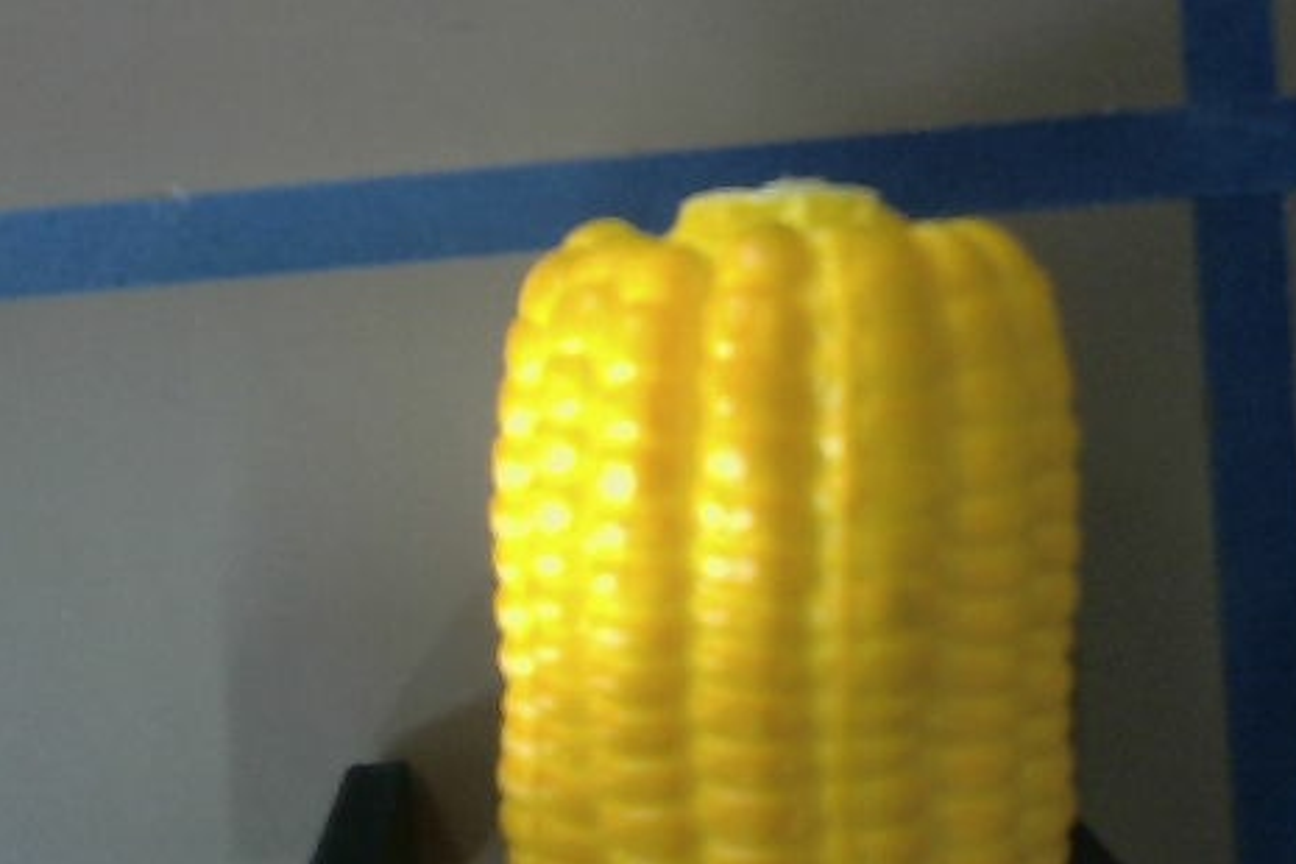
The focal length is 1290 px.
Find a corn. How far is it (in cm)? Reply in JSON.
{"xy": [787, 444], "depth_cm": 9.8}
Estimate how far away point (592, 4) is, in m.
0.140
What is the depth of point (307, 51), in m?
0.142
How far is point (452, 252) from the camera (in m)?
0.142
